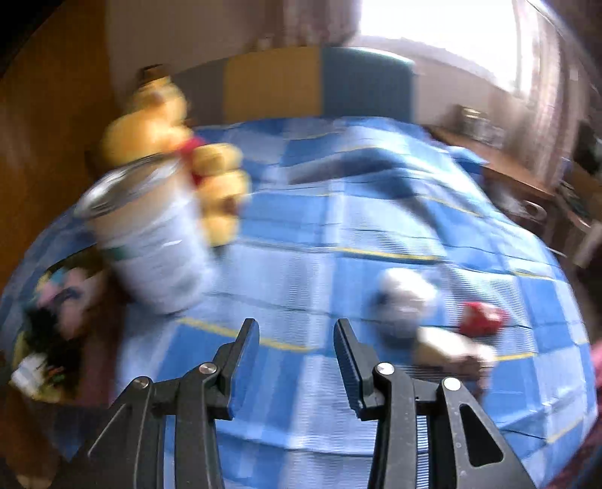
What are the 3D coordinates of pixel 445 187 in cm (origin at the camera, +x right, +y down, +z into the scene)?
(31.9, -16.0, 39.9)

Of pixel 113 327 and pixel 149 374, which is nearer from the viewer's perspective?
pixel 149 374

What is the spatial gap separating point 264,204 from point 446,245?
12.83 inches

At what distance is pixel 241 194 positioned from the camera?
0.332 metres

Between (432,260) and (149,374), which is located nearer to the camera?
(149,374)

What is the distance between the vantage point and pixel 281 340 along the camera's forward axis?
0.239 m

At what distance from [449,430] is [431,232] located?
371mm

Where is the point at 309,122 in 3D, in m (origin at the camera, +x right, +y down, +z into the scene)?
(0.045, -0.476, 0.683)

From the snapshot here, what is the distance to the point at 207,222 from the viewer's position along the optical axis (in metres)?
0.293

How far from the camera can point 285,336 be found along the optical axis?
0.242 m

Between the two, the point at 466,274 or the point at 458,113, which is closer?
the point at 466,274

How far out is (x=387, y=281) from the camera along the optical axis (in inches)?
9.87

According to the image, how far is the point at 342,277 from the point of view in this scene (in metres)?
0.295

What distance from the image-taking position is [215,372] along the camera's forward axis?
0.074m

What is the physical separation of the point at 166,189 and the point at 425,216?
0.396m

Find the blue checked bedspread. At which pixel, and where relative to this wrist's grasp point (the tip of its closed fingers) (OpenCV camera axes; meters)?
(339,210), offset (0.074, -0.125, 0.258)

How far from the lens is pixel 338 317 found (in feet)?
0.841

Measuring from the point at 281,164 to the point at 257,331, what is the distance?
53.8 centimetres
